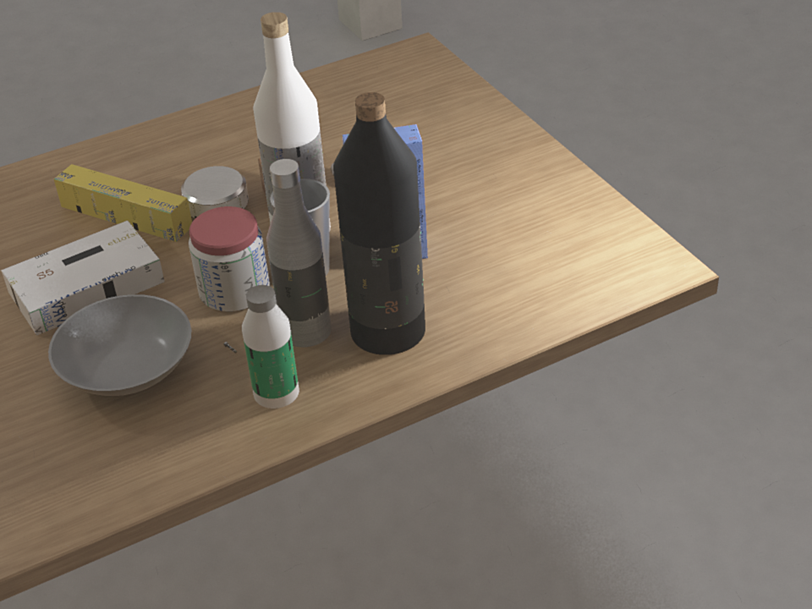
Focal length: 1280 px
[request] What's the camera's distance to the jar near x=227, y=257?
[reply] 4.8 ft
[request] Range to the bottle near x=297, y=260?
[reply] 4.6 ft
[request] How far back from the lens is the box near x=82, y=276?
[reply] 5.0 ft
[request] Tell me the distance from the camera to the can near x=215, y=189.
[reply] 5.4 ft
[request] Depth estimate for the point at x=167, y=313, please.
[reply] 4.9 ft
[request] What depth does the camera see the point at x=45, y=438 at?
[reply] 4.5 ft
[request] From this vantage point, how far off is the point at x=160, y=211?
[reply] 5.3 ft
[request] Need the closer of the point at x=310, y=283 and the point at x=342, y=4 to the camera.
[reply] The point at x=310, y=283
